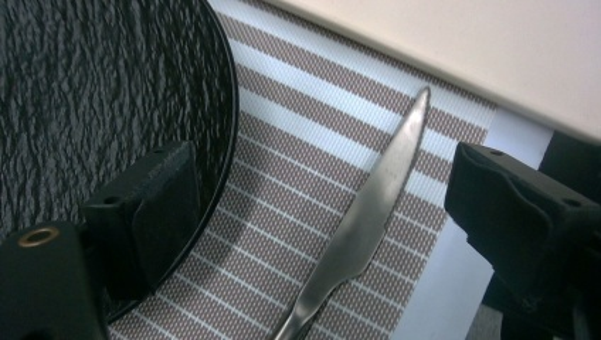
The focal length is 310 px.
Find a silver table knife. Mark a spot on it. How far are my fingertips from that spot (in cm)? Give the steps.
Where the fingertips would meet: at (328, 175), depth ≈ 11.2 cm
Silver table knife: at (376, 213), depth ≈ 14.8 cm
Forward = object depth − fingertip depth = 14.8 − 11.2 = 3.6 cm
Right of the fingertips ≈ 2.6 cm
Down from the fingertips ≈ 1.9 cm
Distance = √(forward² + right² + down²) = √(3.6² + 2.6² + 1.9²) = 4.8 cm
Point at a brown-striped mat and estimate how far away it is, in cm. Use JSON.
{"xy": [312, 135], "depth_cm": 15.9}
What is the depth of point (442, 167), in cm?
15.1
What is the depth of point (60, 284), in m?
0.05
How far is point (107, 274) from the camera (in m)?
0.07
